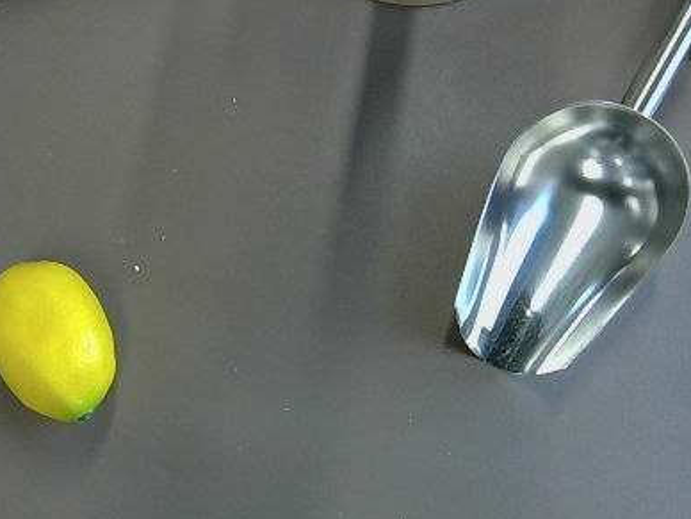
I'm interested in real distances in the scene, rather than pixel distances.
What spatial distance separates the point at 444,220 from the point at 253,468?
0.586ft

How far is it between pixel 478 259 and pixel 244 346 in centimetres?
13.7

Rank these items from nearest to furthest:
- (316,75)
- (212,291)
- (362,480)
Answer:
(362,480) → (212,291) → (316,75)

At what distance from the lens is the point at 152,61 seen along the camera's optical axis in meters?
0.515

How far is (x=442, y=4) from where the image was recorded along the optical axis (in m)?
0.532

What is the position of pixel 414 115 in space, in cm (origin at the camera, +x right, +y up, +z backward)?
(4.1, 8.6, -50.7)

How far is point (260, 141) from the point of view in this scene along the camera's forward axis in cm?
49.9

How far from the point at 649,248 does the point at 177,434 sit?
274mm

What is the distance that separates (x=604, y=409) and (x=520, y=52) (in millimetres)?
220

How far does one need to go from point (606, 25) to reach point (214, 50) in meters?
0.240

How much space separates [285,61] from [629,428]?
0.960ft

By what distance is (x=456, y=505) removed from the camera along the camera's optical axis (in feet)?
1.424

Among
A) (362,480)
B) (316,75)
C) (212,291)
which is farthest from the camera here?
(316,75)

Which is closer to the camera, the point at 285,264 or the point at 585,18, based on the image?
the point at 285,264

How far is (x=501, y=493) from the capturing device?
17.19 inches

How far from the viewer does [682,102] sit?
20.13 inches

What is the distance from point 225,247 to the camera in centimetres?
47.7

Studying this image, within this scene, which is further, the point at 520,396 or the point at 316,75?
the point at 316,75

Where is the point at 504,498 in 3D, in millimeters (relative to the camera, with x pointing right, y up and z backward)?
(84, -127, -436)

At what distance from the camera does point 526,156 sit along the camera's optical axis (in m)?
0.462

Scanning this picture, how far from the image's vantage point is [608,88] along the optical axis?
514 millimetres

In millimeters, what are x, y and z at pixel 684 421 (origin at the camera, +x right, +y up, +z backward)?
(181, -87, -451)
